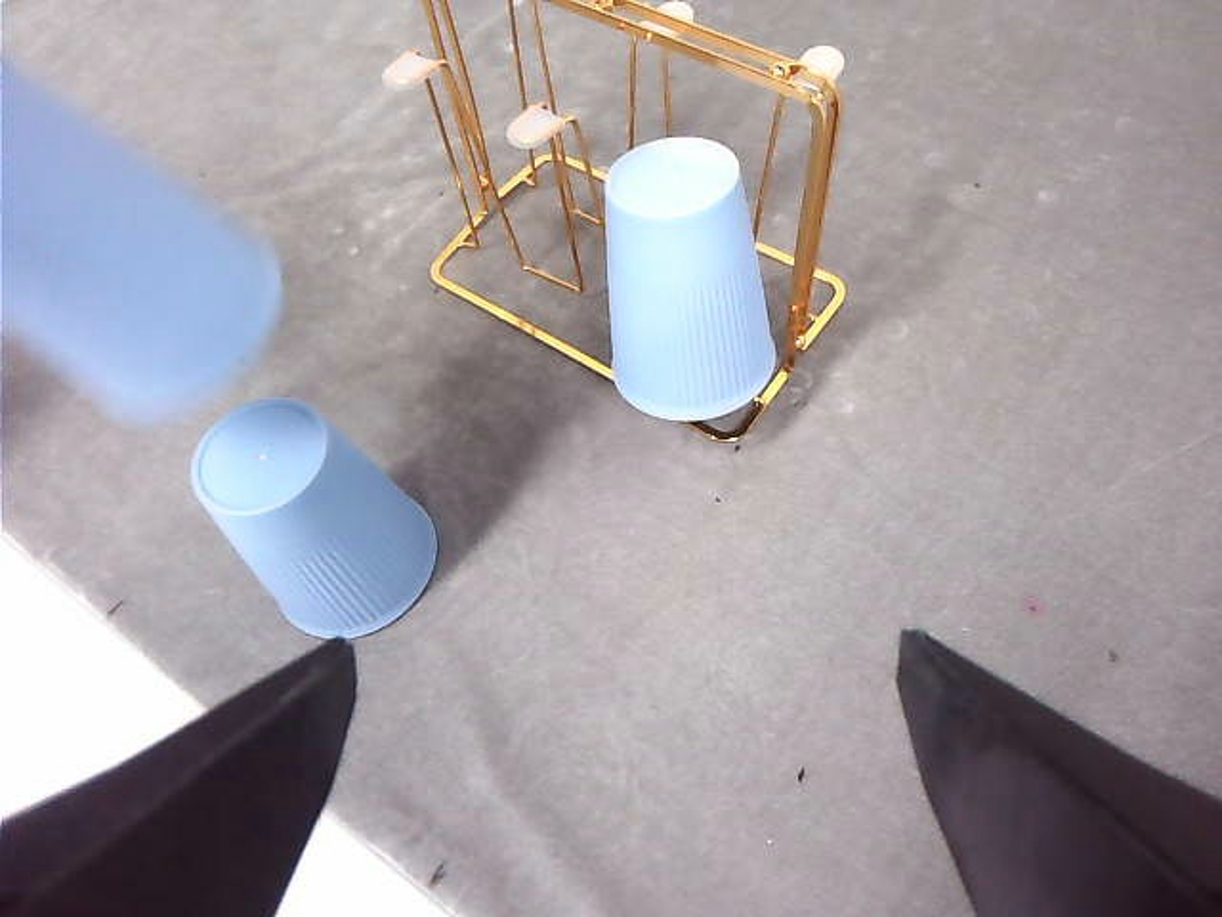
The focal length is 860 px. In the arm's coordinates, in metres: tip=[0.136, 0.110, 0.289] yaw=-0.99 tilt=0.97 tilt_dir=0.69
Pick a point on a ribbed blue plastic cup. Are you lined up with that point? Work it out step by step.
Ribbed blue plastic cup: pixel (333, 539)
Going straight down, the gripper lands at: (722, 905)
Offset right in the image ~ -0.155 m
Offset up in the image ~ 0.129 m
Image right, in the arm's axes = (cos(yaw), sin(yaw)) = (cos(-0.99), sin(-0.99)) = (0.549, -0.836)
Image up, in the arm's axes = (-sin(yaw), cos(yaw)) = (0.836, 0.549)
Move = offset right * image right + offset up * image up = -0.155 * (0.549, -0.836) + 0.129 * (0.836, 0.549) = (0.023, 0.200) m
Goal = tip + move = (0.136, 0.110) + (0.023, 0.200) = (0.159, 0.310) m
Distance to move = sqrt(0.023**2 + 0.200**2) = 0.201 m
Lined up (within 0.02 m)? 0.201 >= 0.02, so no
